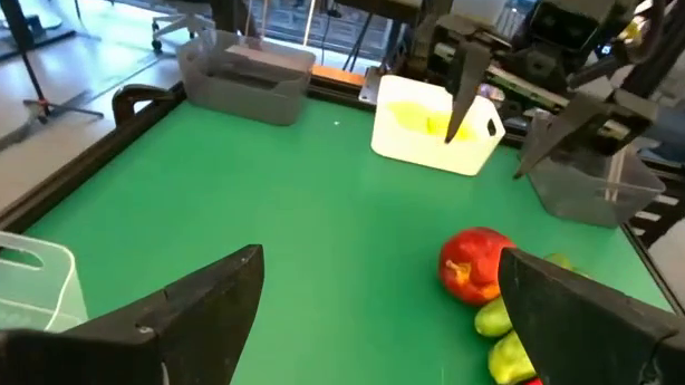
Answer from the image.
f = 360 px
Estimate, in the real 3D scene, the distance from the spot at column 549, row 100 to the spot at column 184, row 63. Answer in cm. Leave out the unit.
50.0

Please tell me whether the spot at column 13, row 305 or the spot at column 128, row 21 is farther from the camera.
spot at column 128, row 21

Give the 3D distance separating the spot at column 13, row 305 and the spot at column 237, row 146. Answer in cm. Leave out the unit.
29.9

Can you estimate how far the spot at column 129, row 233 is from the spot at column 128, row 21, in cm? Leave out the unit.
342.5

So how far away from us is the spot at column 129, row 233 in this picture, in cm? Leave out the unit.
37.2

Check if the spot at column 183, row 19 is closer to camera than the spot at column 237, row 146. Return a boolean.
False

Please tell me the depth of the spot at column 549, row 100 as seen from the camera. Answer in cm. Leave out the unit.
29.8

How far away does the spot at column 184, row 63 sit from the point where this was shot, in cm? Leave out the unit.
55.4

